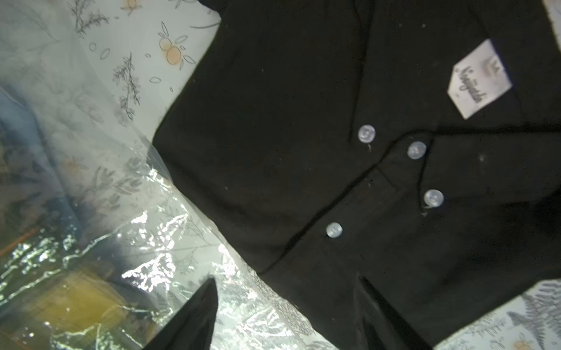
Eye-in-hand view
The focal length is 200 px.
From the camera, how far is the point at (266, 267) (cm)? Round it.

~17 centimetres

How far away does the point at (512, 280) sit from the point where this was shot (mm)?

~141 millimetres

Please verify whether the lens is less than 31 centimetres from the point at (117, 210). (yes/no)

Yes

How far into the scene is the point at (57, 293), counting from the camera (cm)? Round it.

~15 centimetres

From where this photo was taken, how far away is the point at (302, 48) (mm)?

~138 millimetres

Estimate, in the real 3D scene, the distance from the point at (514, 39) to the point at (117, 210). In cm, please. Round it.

~32 centimetres

